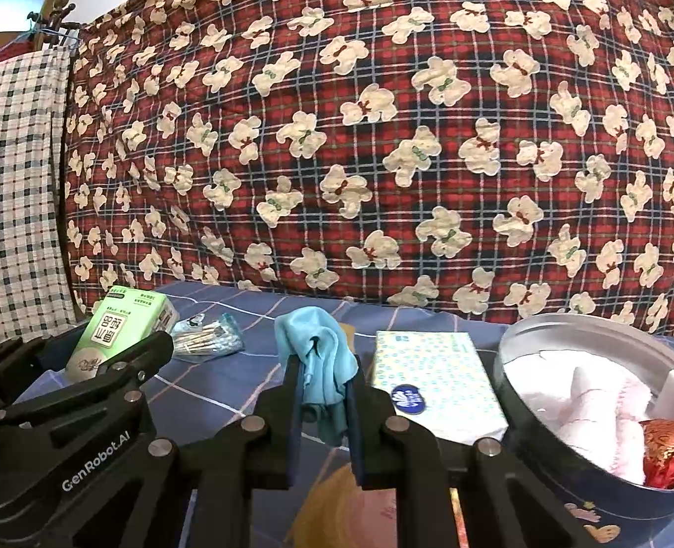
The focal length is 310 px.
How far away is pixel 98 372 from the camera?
0.312ft

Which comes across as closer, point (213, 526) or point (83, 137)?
point (213, 526)

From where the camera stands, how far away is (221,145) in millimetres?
440

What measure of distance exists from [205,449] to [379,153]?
0.39m

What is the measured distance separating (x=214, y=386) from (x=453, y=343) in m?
0.23

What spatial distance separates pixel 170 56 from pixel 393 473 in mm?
703

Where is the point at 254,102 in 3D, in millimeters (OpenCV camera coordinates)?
(-123, -265, 404)

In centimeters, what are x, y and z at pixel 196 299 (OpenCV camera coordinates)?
(-23.9, 4.2, 47.9)

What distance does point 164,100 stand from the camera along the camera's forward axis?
451mm

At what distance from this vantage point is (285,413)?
0.08 meters

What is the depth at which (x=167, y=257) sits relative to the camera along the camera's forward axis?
0.60 m

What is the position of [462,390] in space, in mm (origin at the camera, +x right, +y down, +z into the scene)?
(88, 79, 187)

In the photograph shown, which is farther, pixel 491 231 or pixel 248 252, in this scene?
pixel 248 252

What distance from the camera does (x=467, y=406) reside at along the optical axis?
172 mm

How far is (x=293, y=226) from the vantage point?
0.45m

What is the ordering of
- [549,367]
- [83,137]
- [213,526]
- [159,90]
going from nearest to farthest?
[213,526] → [549,367] → [159,90] → [83,137]

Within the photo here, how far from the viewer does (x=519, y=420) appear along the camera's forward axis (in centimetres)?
14.8

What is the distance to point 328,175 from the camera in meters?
0.41

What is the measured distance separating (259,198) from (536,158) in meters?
0.41

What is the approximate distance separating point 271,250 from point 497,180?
1.162ft

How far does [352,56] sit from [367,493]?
0.47 m

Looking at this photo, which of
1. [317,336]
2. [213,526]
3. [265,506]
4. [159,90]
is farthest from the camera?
[159,90]

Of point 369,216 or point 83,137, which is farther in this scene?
point 83,137
